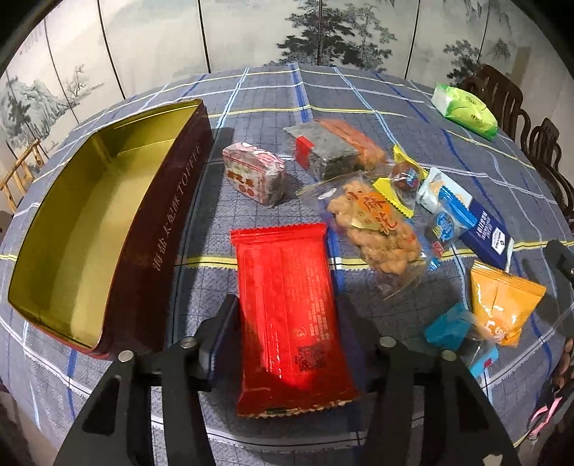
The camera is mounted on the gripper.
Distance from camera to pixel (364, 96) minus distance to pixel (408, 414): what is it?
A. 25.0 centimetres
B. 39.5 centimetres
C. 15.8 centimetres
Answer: A
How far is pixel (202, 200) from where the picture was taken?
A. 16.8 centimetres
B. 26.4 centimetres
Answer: A
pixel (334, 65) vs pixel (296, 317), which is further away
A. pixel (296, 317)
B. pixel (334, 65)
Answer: B
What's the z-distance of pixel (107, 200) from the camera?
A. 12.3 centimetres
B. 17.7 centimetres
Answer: B
